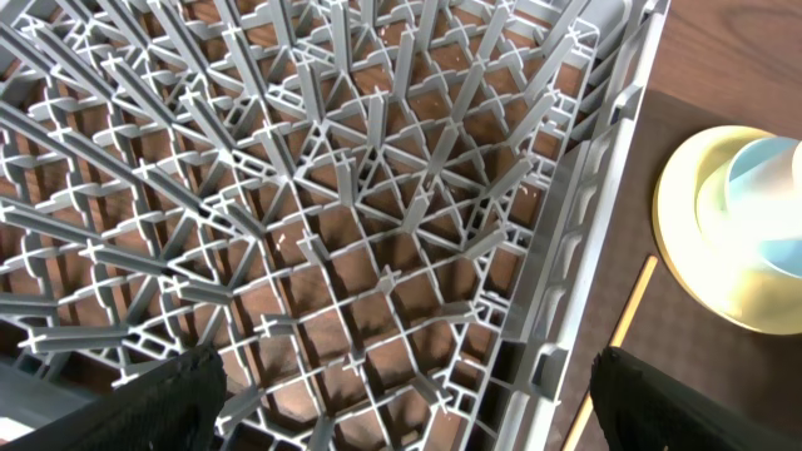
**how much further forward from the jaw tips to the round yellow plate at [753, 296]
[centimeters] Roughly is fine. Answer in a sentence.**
The remaining forward travel before the fingers are even with the round yellow plate at [753, 296] is 22 cm.

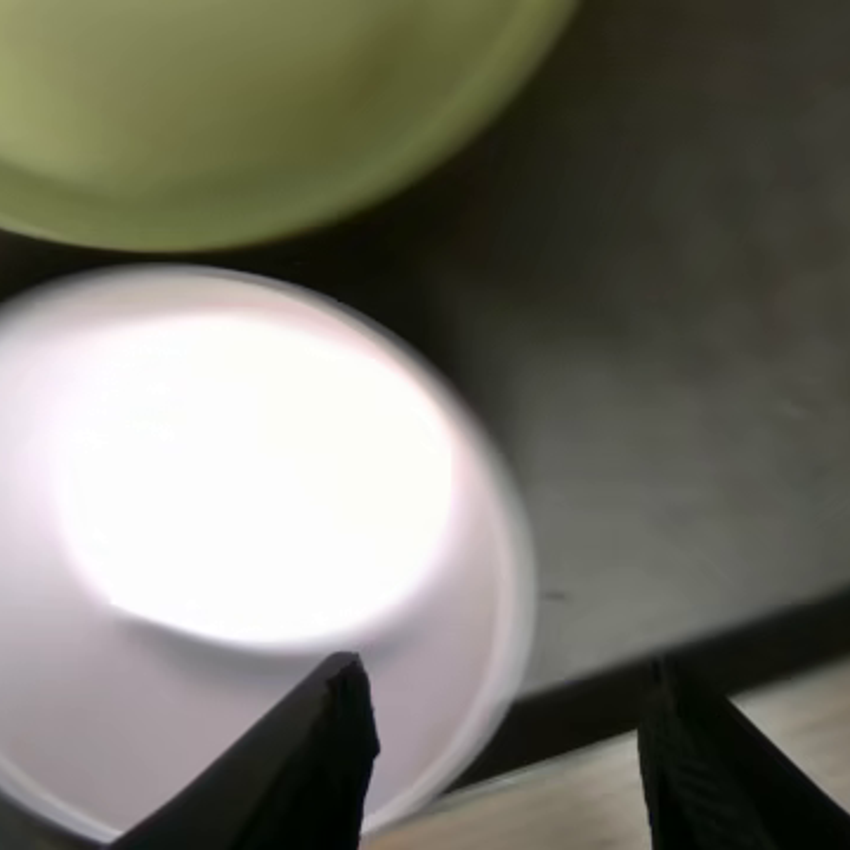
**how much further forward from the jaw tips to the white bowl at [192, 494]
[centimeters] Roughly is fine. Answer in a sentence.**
The remaining forward travel before the fingers are even with the white bowl at [192, 494] is 9 cm.

